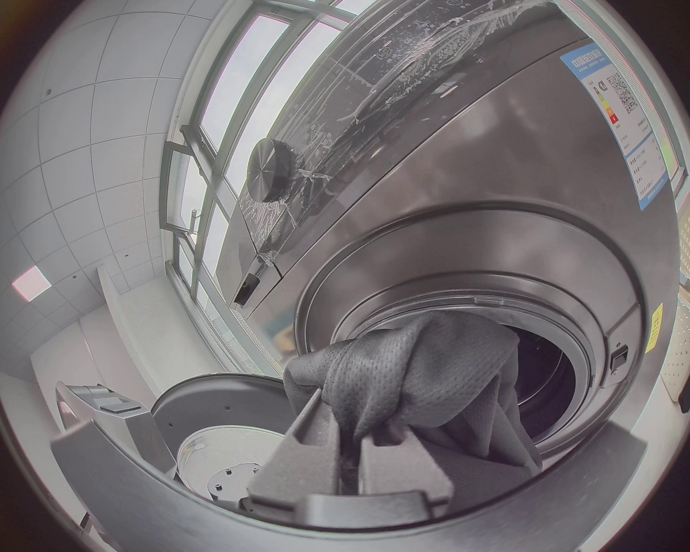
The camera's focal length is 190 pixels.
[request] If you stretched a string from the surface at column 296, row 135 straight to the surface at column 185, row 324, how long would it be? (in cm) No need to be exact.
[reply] 413 cm
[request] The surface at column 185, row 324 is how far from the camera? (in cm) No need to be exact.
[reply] 280 cm
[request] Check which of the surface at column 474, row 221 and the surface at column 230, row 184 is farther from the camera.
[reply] The surface at column 230, row 184
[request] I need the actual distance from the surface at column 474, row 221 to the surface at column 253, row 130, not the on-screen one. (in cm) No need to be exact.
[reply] 158 cm
